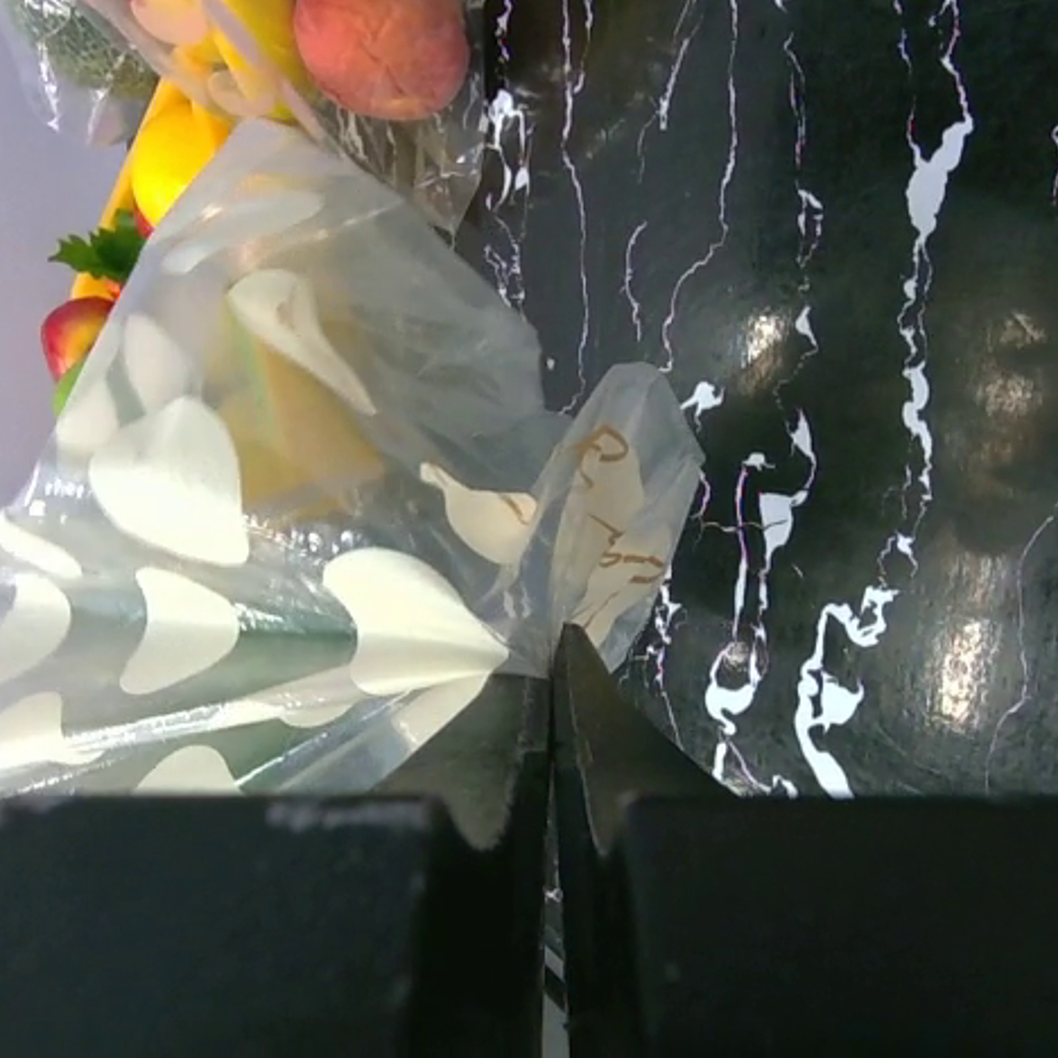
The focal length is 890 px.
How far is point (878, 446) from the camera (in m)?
0.255
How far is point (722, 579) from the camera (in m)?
0.312
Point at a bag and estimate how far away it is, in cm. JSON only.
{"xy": [215, 30], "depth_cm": 32.4}
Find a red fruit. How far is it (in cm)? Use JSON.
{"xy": [380, 39], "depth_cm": 32.9}
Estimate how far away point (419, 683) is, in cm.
13.2
